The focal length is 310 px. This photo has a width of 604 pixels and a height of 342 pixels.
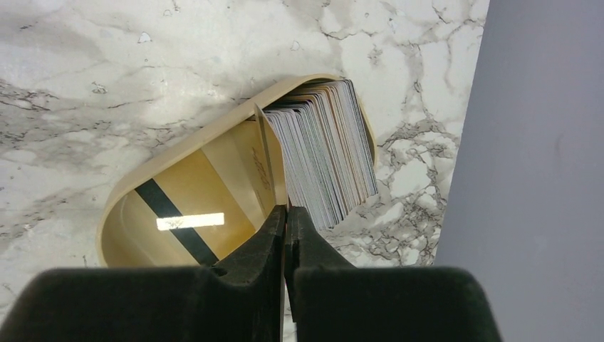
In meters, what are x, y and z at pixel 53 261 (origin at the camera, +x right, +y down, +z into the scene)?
(-0.155, 0.055, 0.188)

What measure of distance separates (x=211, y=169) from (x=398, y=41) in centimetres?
19.9

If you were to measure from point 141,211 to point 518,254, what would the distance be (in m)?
0.37

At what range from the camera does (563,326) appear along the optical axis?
297 millimetres

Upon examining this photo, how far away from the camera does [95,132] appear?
18.4 cm

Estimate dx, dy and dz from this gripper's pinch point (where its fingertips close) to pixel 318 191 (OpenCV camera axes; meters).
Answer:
(0.016, -0.007, 0.052)

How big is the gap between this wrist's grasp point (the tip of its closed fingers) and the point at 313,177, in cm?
5.1

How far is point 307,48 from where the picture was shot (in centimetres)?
23.7

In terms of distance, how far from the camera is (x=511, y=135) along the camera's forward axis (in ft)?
1.10

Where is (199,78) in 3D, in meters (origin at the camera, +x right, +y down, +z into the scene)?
(-0.070, -0.063, 0.205)

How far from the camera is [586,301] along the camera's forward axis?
0.923ft

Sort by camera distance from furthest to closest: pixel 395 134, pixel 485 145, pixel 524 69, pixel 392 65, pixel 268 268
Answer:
pixel 485 145
pixel 524 69
pixel 395 134
pixel 392 65
pixel 268 268

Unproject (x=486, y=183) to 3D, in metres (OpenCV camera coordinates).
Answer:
(0.213, 0.012, 0.358)

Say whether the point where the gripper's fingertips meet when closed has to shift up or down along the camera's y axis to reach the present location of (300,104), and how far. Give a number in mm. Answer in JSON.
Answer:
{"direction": "up", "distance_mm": 61}

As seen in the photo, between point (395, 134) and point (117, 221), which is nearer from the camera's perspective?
point (117, 221)

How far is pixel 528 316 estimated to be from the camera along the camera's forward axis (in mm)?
323

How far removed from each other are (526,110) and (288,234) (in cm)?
33.3

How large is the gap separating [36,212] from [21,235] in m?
0.01

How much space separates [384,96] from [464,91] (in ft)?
0.38

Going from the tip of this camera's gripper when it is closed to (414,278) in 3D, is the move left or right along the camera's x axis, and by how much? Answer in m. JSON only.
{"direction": "right", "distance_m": 0.019}

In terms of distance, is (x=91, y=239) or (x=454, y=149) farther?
(x=454, y=149)

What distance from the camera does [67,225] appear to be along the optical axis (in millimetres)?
187

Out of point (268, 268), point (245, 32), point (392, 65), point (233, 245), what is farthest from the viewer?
point (392, 65)

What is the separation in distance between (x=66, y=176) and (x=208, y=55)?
0.11 m

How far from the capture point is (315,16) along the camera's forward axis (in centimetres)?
23.4

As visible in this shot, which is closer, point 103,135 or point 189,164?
point 103,135

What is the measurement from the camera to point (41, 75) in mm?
166
